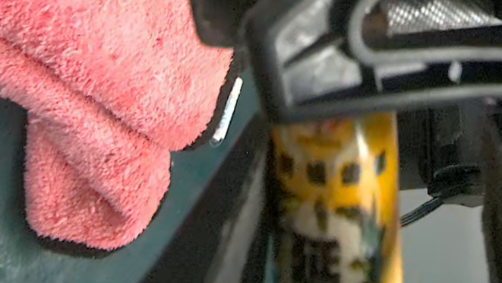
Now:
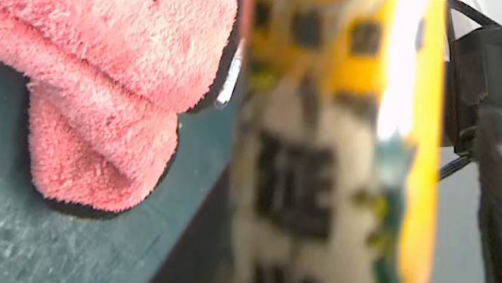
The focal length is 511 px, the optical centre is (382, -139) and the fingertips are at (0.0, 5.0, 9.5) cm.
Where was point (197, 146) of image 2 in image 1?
[181, 185]
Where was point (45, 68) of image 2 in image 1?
[51, 105]
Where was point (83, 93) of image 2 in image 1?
[86, 129]
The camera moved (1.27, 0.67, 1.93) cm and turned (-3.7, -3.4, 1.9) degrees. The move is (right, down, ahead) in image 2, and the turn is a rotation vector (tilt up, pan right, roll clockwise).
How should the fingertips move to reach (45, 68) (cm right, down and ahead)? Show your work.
Match in image 1: (51, 105)
Lens distortion: small
Without the rotation = (51, 105) rotated by (3.7, 3.4, -1.9) degrees = (108, 68)
Parallax in x = 108 - 45 = 63 px
Pixels from centre = 108 - 382 = -274 px
Depth = (focal length · move right - pixels from centre · move ahead) / parallax = (511 · 1.27 - (-274) · 1.93) / 63 = (648.97 - (-528.82)) / 63 = 1177.79 / 63 = 18.7 cm
Right of the camera ≈ -12.4 cm
Down from the camera ≈ 7.1 cm
Offset = (right, down, depth) - fingertips = (-12.4, 7.1, 18.7) - (0.0, 5.0, 9.5) = (-12.4, 2.1, 9.2) cm
Would closing now pinch that exact spot? no
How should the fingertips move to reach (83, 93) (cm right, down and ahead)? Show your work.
Match in image 1: (86, 129)
Lens distortion: small
Without the rotation = (86, 129) rotated by (3.7, 3.4, -1.9) degrees = (141, 89)
Parallax in x = 141 - 83 = 58 px
Pixels from centre = 141 - 382 = -241 px
Depth = (focal length · move right - pixels from centre · move ahead) / parallax = (511 · 1.27 - (-241) · 1.93) / 58 = (648.97 - (-465.13)) / 58 = 1114.1 / 58 = 19.2 cm
Right of the camera ≈ -11.3 cm
Down from the camera ≈ 8.1 cm
Offset = (right, down, depth) - fingertips = (-11.3, 8.1, 19.2) - (0.0, 5.0, 9.5) = (-11.3, 3.1, 9.7) cm
Would closing now pinch that exact spot? no
